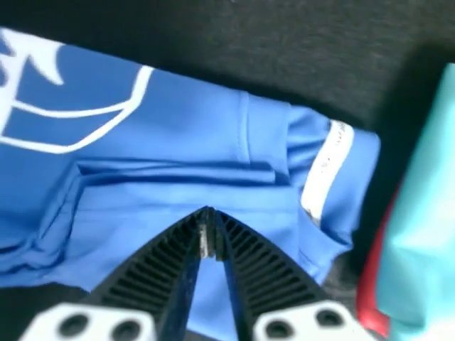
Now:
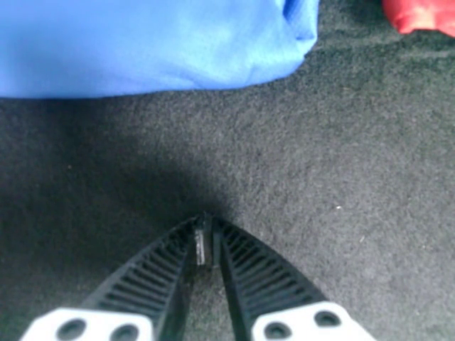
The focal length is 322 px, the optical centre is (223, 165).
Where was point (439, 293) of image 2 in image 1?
out of view
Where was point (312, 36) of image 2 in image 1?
hidden
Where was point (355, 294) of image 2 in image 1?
out of view
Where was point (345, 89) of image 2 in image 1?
hidden
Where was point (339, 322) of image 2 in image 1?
on the gripper
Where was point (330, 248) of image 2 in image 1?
out of view
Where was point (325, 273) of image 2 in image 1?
out of view
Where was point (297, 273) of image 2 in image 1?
on the gripper
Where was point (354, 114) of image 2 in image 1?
hidden
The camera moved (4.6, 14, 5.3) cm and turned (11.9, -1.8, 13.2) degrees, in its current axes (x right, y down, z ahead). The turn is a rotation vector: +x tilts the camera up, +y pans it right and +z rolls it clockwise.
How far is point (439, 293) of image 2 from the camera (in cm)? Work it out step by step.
Same point in image 1: out of view, so can't triangulate
Estimated depth ≈ 12.5 cm
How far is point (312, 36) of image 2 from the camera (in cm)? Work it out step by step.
Same point in image 1: hidden, so can't triangulate
Estimated depth ≈ 10.6 cm
